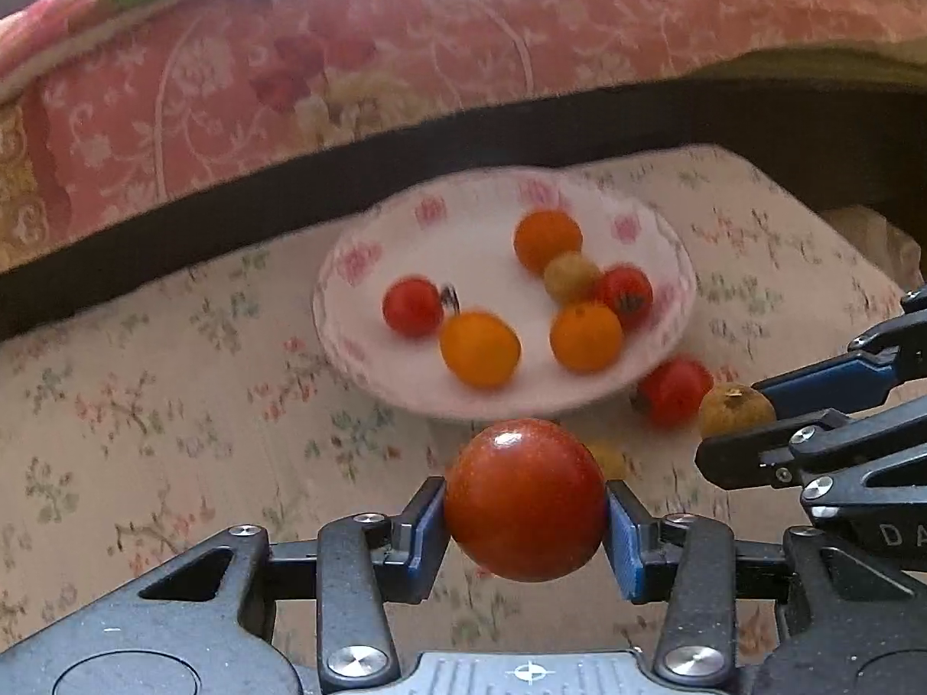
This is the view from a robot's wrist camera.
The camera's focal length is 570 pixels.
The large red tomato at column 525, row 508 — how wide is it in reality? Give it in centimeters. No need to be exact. Approximately 4 cm.
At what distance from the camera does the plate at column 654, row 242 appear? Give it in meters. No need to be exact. It's about 0.29 m away.
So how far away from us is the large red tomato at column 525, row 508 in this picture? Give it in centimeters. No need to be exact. About 13 cm.
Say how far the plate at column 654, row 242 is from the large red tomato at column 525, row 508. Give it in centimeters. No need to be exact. 20 cm or so.
